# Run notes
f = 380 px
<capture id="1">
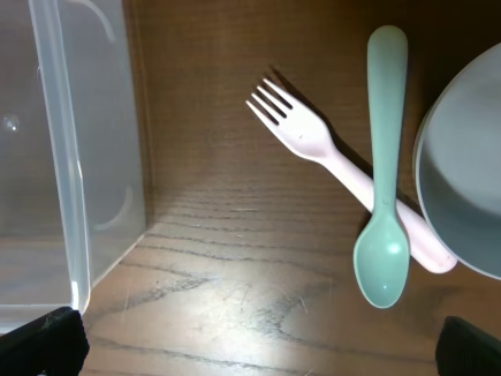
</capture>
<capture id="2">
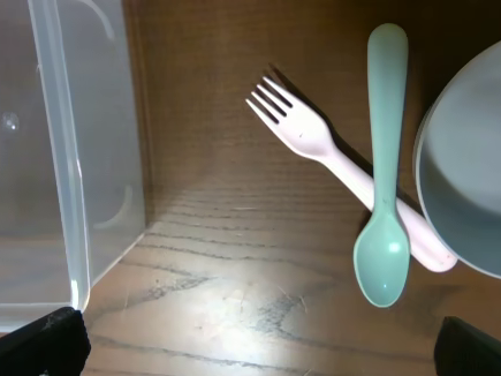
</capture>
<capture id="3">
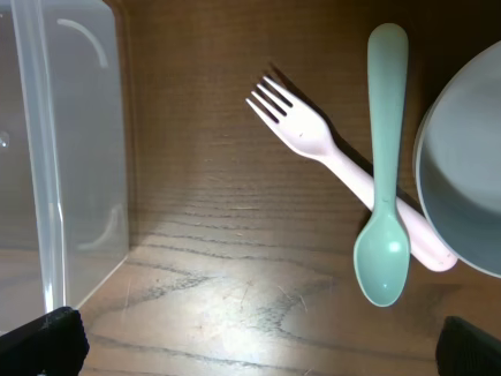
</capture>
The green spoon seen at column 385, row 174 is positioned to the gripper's right.
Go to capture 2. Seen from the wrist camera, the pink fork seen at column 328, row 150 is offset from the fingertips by 4.3 cm right.
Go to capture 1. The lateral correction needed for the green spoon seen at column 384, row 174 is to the right.
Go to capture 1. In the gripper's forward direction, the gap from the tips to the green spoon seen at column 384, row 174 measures 13.7 cm.
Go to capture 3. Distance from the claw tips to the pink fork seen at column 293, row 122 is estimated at 15.5 cm.
